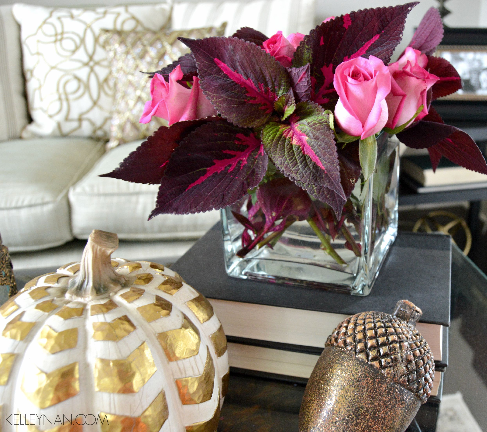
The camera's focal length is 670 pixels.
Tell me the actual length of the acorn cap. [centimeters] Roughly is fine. 8
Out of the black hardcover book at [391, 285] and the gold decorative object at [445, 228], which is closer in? black hardcover book
